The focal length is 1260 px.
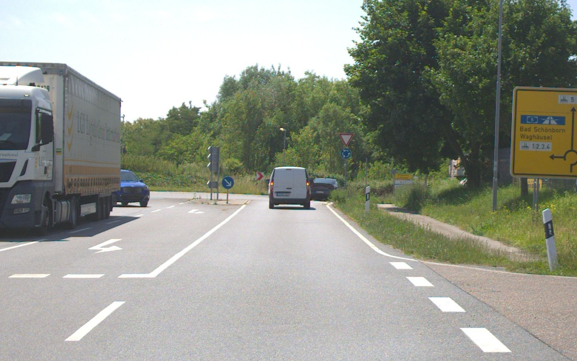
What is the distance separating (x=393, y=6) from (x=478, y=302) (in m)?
45.3

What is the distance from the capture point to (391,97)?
55815 millimetres

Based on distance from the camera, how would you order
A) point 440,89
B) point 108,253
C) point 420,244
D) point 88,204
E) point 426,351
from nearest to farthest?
point 426,351 → point 108,253 → point 420,244 → point 88,204 → point 440,89

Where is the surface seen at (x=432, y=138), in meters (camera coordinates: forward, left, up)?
(56.89, -6.51, 1.91)

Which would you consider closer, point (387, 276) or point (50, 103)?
point (387, 276)

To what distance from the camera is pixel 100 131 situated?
112ft

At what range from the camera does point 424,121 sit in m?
56.0

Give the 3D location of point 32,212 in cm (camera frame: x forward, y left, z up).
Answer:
(2785, 561, -69)

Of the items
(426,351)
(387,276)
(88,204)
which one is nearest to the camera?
(426,351)

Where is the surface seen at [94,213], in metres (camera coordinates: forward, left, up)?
(34.58, 5.28, -0.90)

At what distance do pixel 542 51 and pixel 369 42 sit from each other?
738 inches

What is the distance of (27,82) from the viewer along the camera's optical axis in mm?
28754

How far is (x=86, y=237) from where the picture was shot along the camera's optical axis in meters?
27.2

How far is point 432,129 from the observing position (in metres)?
57.0

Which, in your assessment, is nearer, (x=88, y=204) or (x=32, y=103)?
(x=32, y=103)

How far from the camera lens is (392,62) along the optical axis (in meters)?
56.9

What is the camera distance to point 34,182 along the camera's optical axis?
28.0 meters

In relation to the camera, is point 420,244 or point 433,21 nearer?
point 420,244

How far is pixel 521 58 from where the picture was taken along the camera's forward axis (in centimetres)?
4261

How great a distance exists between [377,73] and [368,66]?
2.81 meters

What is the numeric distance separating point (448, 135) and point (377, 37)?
745cm

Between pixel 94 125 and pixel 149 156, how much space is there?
4558cm

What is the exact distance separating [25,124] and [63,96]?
119 centimetres
